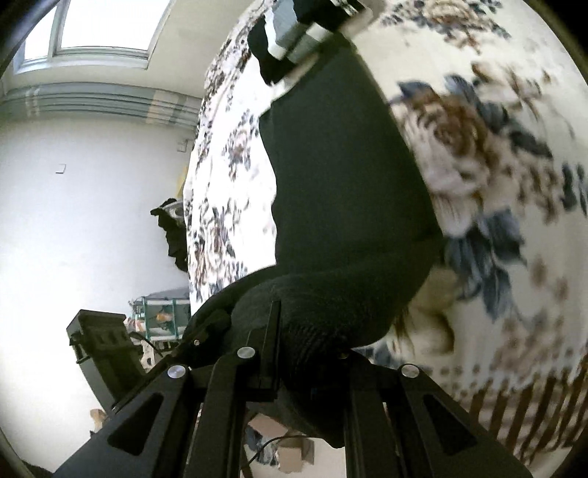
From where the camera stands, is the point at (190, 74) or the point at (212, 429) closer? The point at (212, 429) is closer to the camera.
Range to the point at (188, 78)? About 123 centimetres.
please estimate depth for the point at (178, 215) 139 centimetres, roughly.
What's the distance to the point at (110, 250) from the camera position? Somewhere near 132 centimetres.
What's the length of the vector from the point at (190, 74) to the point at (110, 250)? Around 150 centimetres.
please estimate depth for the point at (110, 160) It's roughly 132 centimetres from the lens.
